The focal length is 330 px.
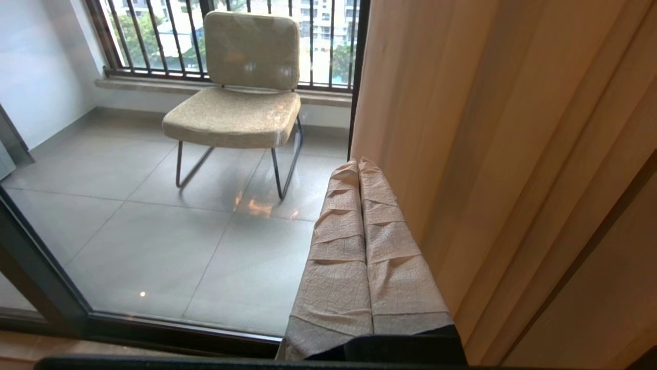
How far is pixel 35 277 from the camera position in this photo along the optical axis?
3.127ft

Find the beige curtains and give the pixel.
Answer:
(488, 128)

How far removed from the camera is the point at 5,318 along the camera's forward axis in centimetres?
114.8

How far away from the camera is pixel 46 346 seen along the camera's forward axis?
114.1cm

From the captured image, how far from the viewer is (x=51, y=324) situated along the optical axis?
110.9cm

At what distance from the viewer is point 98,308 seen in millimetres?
1195

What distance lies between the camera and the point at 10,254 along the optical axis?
0.871m
